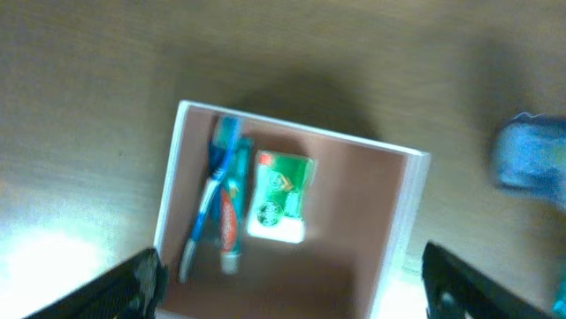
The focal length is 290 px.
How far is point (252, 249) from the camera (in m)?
0.326
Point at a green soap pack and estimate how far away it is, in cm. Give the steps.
Pixel: (284, 169)
Endpoints: (274, 239), (286, 154)
Size in the image = sqrt((286 - 274)^2 + (239 - 154)^2) = 86 px
Physical size: about 8.8 cm
Distance from the camera = focal length * physical size / size in the image = 290 * 8.8 / 86 = 29.7 cm
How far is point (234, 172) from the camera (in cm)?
30.5
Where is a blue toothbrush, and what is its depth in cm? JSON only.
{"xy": [228, 123], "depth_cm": 29.9}
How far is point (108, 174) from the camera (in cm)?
33.3
